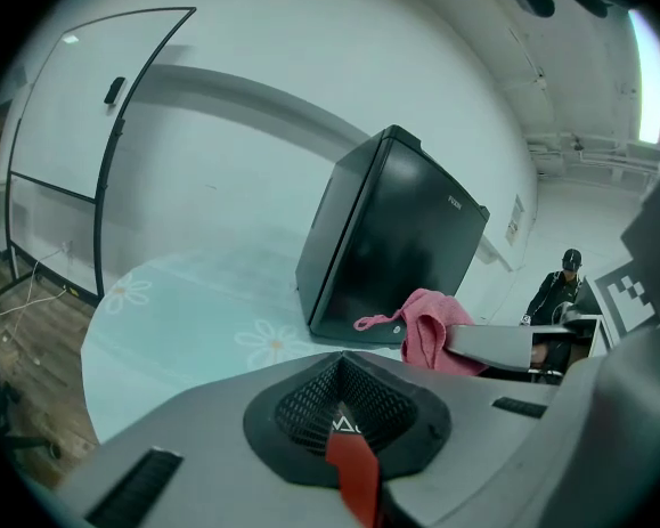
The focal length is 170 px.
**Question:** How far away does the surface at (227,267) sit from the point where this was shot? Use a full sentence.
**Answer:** Measured from the camera, the surface at (227,267) is 54.7 cm away.

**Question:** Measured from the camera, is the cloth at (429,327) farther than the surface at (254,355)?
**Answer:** No.

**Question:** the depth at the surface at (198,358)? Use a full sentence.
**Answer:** The surface at (198,358) is at a depth of 21.8 cm.

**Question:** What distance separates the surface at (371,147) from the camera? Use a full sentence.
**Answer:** The surface at (371,147) appears at a camera distance of 31.0 cm.

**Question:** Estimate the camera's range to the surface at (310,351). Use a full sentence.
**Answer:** Seen from the camera, the surface at (310,351) lies at a depth of 33.7 cm.

